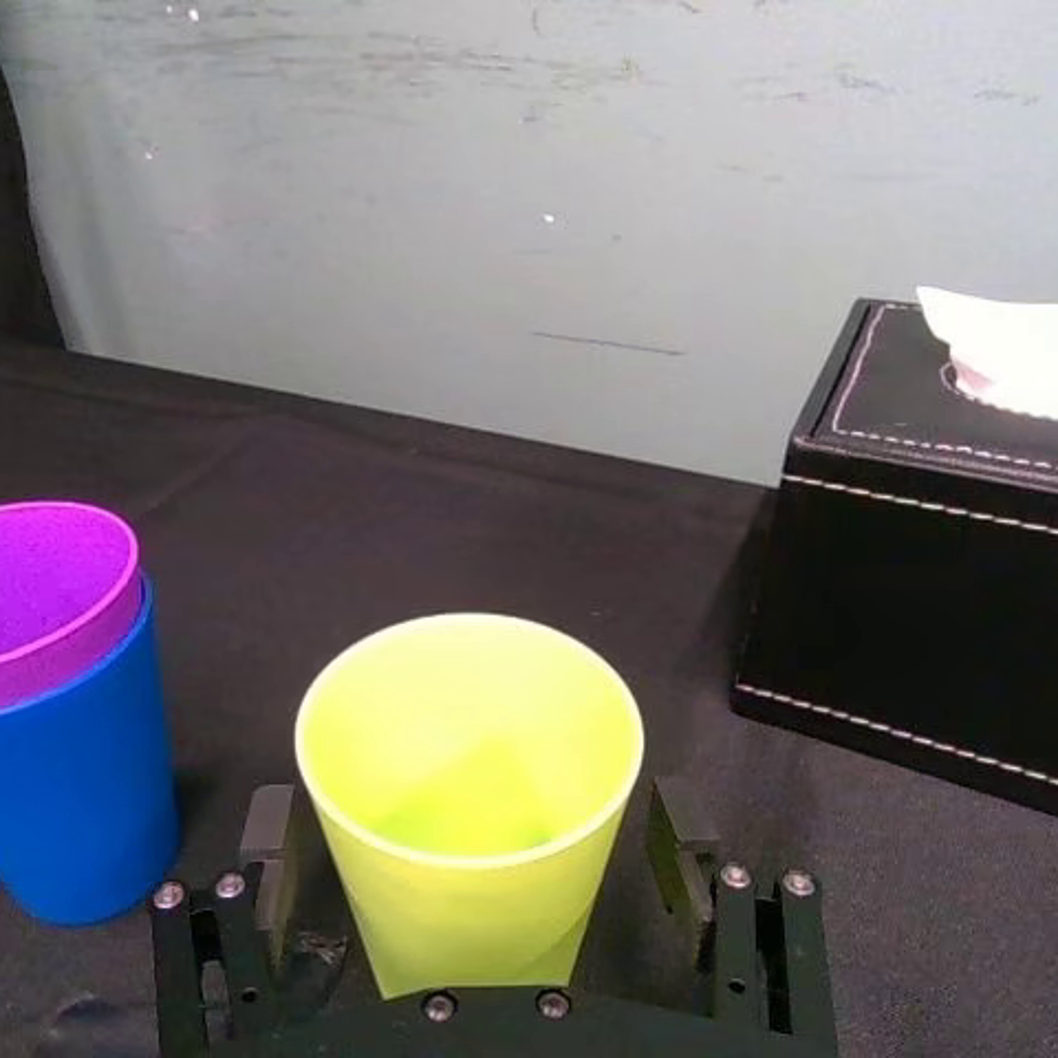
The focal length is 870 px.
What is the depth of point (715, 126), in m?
0.554
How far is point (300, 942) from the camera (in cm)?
21.2
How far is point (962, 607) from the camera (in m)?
0.218
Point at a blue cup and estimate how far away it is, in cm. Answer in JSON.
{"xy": [54, 783], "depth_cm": 18.3}
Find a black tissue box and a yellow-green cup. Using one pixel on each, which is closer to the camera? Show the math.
Black tissue box: at (931, 627), depth: about 22.5 cm
Yellow-green cup: at (470, 743), depth: about 19.6 cm
Compare the depths: 19.6 < 22.5
Closer to the camera: yellow-green cup
